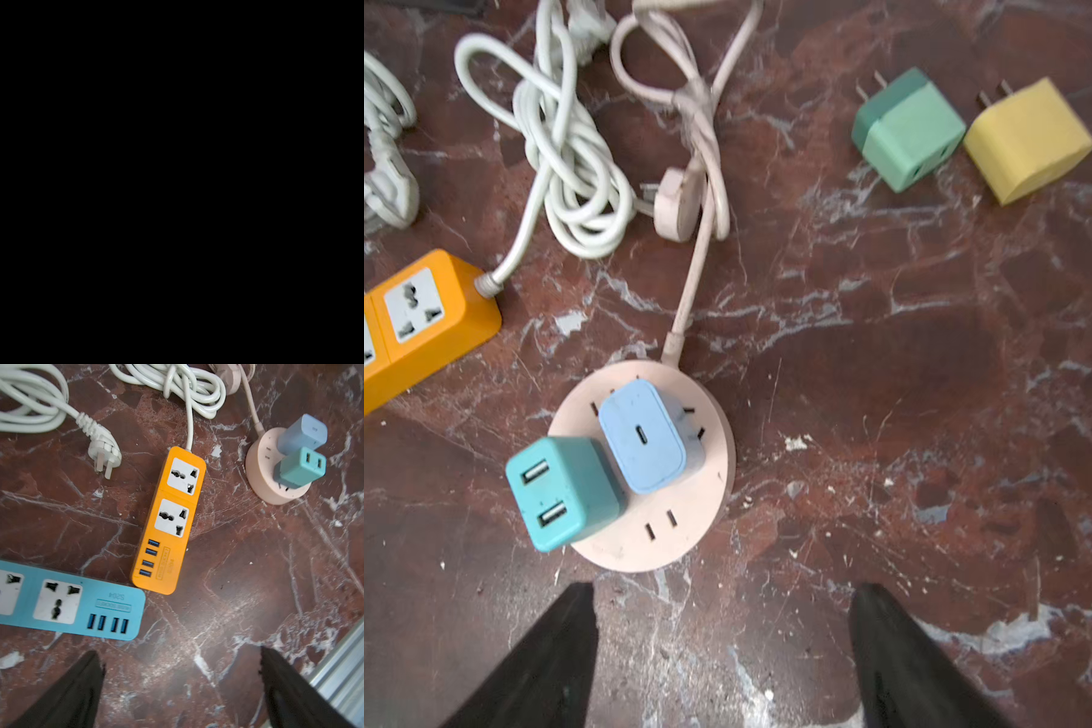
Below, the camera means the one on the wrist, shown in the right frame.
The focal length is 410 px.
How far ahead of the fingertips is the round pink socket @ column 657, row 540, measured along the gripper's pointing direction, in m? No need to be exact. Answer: 0.08 metres or so.
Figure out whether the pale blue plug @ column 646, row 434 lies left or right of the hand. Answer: Left, judging by the image.
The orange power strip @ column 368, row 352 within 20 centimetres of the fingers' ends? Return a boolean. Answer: false
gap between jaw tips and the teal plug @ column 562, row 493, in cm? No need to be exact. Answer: Roughly 10 centimetres.
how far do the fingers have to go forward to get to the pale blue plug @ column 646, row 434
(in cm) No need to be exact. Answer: Approx. 8 centimetres.
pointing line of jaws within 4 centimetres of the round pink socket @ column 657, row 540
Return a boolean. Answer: false
